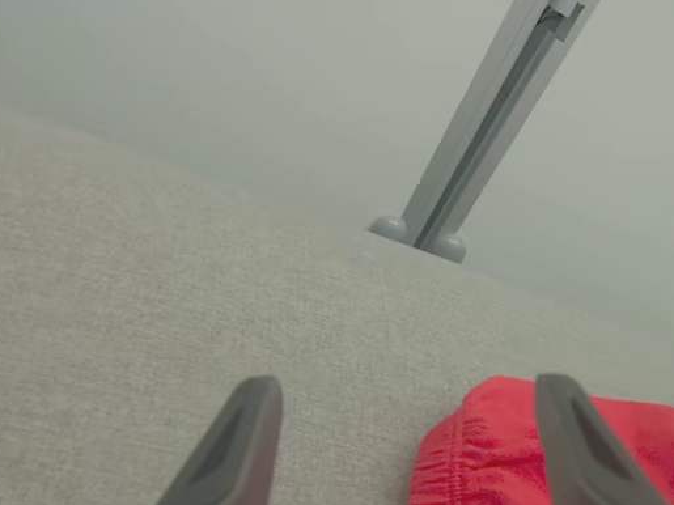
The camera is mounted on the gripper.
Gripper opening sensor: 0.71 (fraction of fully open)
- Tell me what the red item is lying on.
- a grey, fabric-like surface
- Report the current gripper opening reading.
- The gripper opening reads 0.71 of fully open.
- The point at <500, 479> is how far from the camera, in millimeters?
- Approximately 178 mm.
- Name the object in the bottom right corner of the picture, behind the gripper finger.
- a piece of fabric
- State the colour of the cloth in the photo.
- The cloth is bright red.
